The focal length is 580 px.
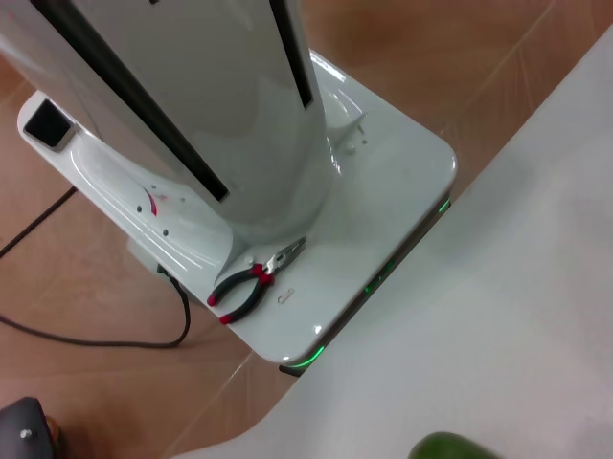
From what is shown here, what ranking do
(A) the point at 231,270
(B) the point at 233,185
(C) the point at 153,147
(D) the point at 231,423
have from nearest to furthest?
(C) the point at 153,147
(B) the point at 233,185
(A) the point at 231,270
(D) the point at 231,423

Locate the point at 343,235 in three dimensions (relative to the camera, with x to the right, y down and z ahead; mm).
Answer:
(41, 5, 776)

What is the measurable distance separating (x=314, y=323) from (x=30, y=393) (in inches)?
25.74

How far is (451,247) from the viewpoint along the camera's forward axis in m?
0.278

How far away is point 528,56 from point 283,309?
720mm

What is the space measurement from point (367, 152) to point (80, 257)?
0.624 metres

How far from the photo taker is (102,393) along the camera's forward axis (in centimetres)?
106.8

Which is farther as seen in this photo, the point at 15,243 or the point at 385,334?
the point at 15,243

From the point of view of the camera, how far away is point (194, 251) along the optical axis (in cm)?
78.9

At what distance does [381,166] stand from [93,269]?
0.619 m

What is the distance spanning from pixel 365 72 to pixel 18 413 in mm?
882

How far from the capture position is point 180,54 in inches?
17.67

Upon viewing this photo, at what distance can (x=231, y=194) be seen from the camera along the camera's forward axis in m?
0.644

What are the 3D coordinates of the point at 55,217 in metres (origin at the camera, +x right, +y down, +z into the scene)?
(-0.499, -0.028, 1.134)

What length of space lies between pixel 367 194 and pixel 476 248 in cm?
51.8

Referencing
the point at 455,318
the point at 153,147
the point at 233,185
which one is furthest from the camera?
the point at 233,185

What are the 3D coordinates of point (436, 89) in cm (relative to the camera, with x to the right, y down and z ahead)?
(23.8, -27.5, 112.3)

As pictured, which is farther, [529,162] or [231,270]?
[231,270]

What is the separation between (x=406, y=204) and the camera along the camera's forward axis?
2.551ft

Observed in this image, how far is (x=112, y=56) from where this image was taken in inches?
16.07

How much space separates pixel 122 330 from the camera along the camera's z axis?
108.4 cm

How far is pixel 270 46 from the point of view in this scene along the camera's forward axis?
1.747ft
